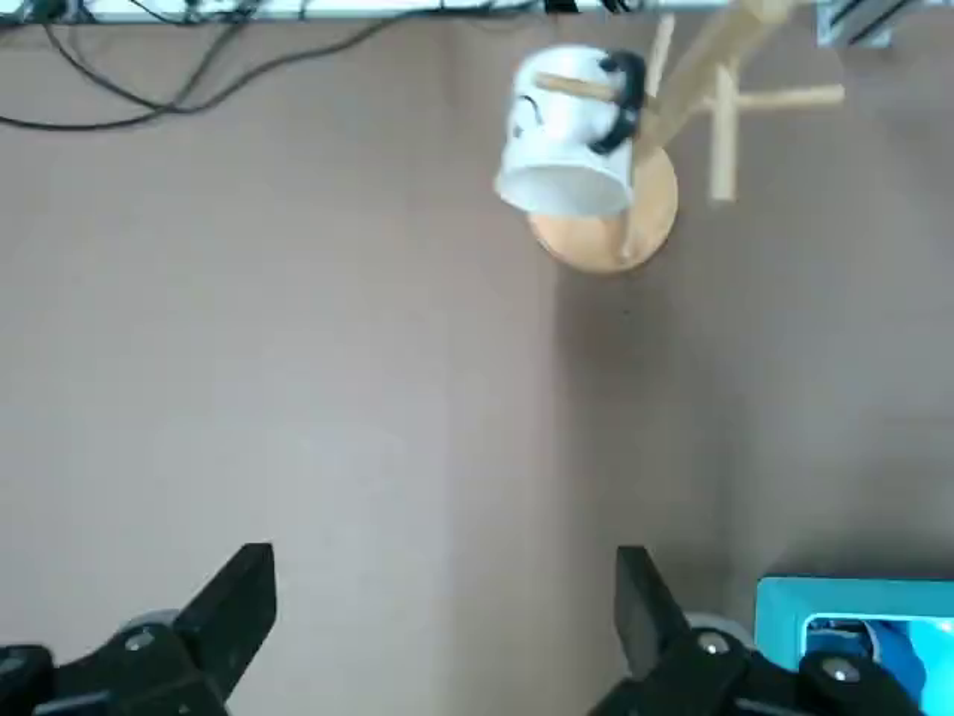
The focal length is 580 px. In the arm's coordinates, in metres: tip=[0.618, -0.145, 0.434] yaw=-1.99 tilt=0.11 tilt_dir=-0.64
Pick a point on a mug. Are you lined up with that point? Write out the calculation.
Mug: pixel (568, 136)
Going straight down, the gripper lands at: (468, 409)
Gap right in the picture ≈ 0.067 m
Gap up in the picture ≈ 0.193 m
Picture right, in the arm's axes = (cos(yaw), sin(yaw)) = (cos(-1.99), sin(-1.99)) = (-0.407, -0.913)
Picture up, in the arm's axes = (-sin(yaw), cos(yaw)) = (0.913, -0.407)
Move = gap right · picture right + gap up · picture up = 0.067 · (-0.407, -0.913) + 0.193 · (0.913, -0.407) = (0.149, -0.140) m
Target = tip + move = (0.618, -0.145) + (0.149, -0.140) = (0.767, -0.285) m
Length of the move = √(0.149² + (-0.140)²) = 0.204 m
Lined up (within 0.02 m)? 0.204 ≥ 0.02, so no
